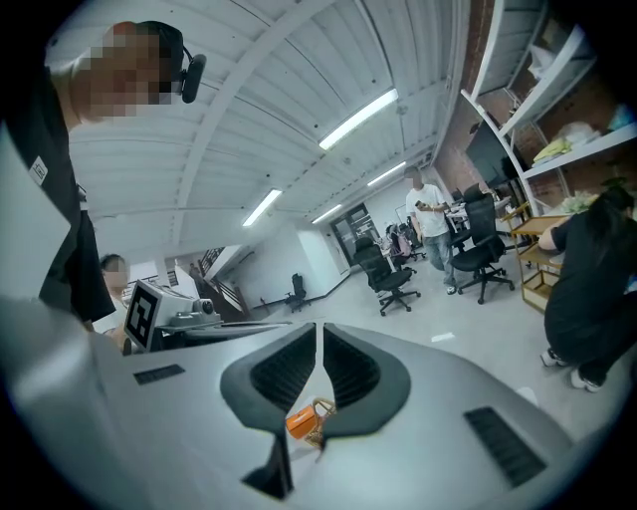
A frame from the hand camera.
Guess how far the point at (397,318) is from the lens.
1: 0.4m
2: 1.7m
3: 0.9m
-> 2
Is the point at (242,179) farther from the camera than the point at (299,254)?
1: Yes
2: No
-> 2
Looking at this photo, what's the depth of the point at (320,155)?
1: 3.7m
2: 2.5m
-> 2
In this picture, how far from the camera is the point at (233,185)?
1: 1.4m
2: 2.2m
3: 0.9m
4: 0.6m
-> 2
From this vantage point, how far off is the point at (298,282)?
1: 6.7m
2: 4.7m
-> 2
What's the distance from my viewpoint to the point at (447,251)?
1: 2.6m
2: 1.0m
3: 0.6m
4: 1.6m
-> 4
I need the actual distance from the point at (298,282) to the point at (233,185), not the on-screen one.
1: 6.2m
2: 11.6m
3: 3.3m
-> 3
